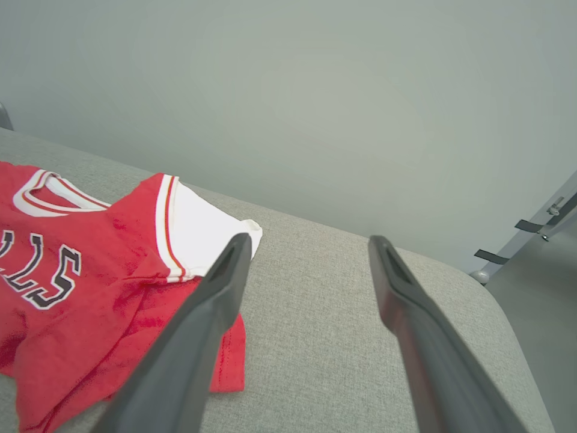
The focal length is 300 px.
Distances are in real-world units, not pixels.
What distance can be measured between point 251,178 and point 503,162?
0.458m

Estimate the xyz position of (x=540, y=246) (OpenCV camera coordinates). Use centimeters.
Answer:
(119.6, 14.4, 132.3)

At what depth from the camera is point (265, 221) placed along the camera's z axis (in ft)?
1.311

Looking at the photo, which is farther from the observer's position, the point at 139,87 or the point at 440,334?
the point at 139,87

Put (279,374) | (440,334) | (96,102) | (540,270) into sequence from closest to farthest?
(440,334), (279,374), (96,102), (540,270)

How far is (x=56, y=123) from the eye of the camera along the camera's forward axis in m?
0.670

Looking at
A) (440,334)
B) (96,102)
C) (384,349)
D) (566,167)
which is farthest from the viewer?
(96,102)

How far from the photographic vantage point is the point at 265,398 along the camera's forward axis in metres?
0.227

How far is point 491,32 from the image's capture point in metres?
0.372

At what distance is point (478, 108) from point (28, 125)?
949 mm

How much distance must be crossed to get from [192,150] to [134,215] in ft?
1.111

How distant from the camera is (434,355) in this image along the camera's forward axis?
63 millimetres

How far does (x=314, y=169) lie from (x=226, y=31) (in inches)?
10.63

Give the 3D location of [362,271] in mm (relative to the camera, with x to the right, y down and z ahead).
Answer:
(92, 69, 365)

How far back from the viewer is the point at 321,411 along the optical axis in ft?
0.756

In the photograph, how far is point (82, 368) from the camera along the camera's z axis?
7.08 inches

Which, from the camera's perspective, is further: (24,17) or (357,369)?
(24,17)

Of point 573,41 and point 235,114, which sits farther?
point 235,114

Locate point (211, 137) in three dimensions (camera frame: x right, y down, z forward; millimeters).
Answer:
(-150, -155, 582)

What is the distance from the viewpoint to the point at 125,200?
317 millimetres

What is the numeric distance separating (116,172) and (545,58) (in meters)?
0.607

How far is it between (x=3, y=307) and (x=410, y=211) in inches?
22.59

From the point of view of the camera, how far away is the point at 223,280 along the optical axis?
0.279ft
